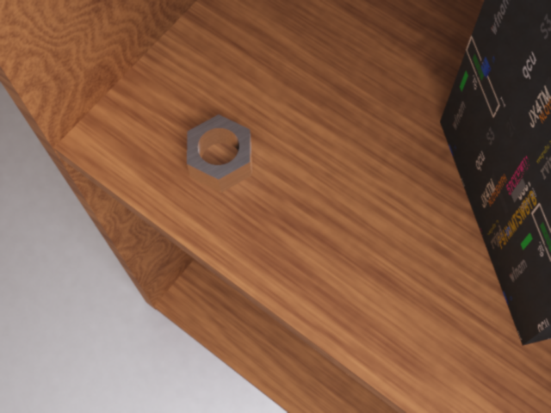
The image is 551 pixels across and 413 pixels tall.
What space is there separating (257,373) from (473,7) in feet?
1.008

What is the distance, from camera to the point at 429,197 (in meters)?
0.320

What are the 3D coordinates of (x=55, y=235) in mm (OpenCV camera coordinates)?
(-172, 23, 607)

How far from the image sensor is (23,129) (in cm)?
64.3

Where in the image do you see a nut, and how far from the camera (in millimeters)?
[213, 136], 324 millimeters

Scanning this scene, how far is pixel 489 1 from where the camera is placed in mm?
251

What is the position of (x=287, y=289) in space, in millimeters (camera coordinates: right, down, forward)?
(5, 33, 306)

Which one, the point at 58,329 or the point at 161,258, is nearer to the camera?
the point at 161,258

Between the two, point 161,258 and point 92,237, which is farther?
point 92,237

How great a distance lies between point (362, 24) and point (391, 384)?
0.531 ft

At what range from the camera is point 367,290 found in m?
0.305

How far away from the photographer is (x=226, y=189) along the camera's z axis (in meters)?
0.323

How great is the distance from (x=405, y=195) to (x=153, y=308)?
0.310 m

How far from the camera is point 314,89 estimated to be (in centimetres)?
34.0

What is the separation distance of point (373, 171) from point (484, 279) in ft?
0.206

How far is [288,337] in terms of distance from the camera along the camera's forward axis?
56.3cm

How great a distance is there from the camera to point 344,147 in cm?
32.9

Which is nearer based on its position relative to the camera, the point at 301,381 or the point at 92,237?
the point at 301,381
